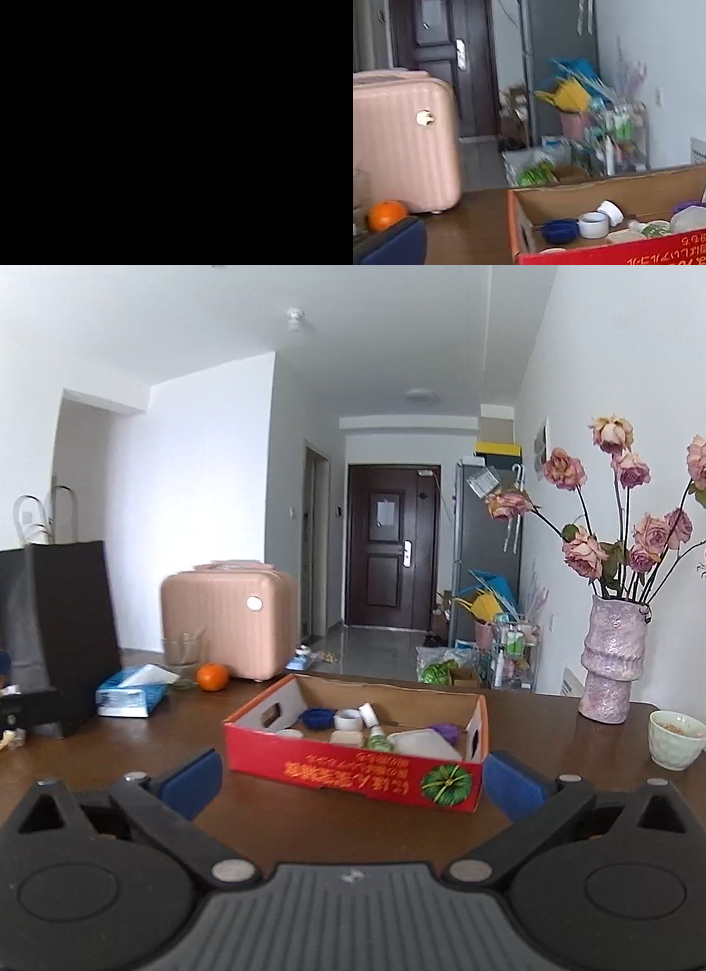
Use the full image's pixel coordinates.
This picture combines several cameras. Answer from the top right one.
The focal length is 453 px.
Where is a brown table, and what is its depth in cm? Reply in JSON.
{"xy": [466, 250], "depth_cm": 61.4}
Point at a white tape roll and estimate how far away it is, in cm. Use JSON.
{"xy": [594, 224], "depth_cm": 62.9}
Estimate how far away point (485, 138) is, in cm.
501.9
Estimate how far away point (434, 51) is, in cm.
486.3
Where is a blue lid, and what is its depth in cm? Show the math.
Pixel: (560, 230)
Opposite edges: (541, 234), (579, 230)
Size in pixels = sqrt((579 - 541)^2 + (234 - 230)^2) = 38 px
Real size ≈ 5.5 cm
Depth = focal length * real size / size in pixels = 453 * 5.5 / 38 = 65.6 cm
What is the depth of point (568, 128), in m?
3.151
